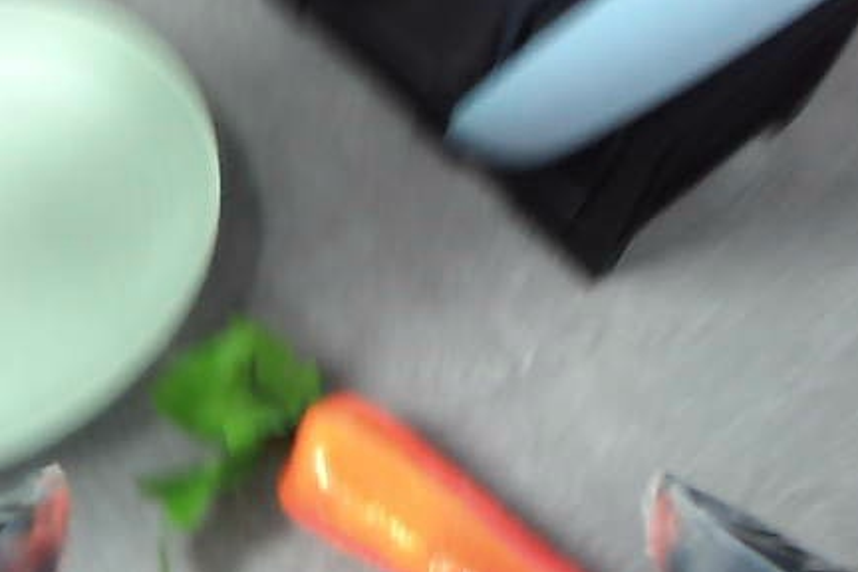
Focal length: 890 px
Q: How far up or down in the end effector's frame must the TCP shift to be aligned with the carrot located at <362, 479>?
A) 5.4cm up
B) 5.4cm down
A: B
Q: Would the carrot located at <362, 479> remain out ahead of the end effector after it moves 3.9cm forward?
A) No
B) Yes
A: B
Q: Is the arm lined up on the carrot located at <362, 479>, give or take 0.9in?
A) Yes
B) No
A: B
